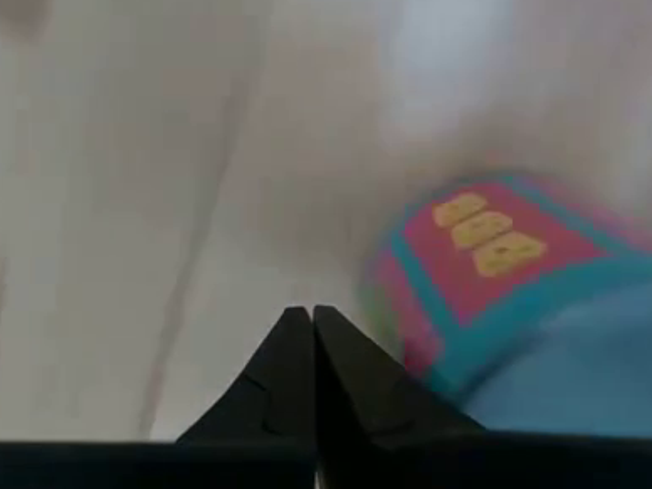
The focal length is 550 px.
the surface at [639, 12] distance to camera: 12 cm
the surface at [397, 106] depth from viewpoint: 12 cm
distance from the surface at [145, 414] to the surface at [42, 293]: 4 cm
estimated depth of the surface at [419, 120]: 12 cm
the surface at [145, 414] depth value: 14 cm
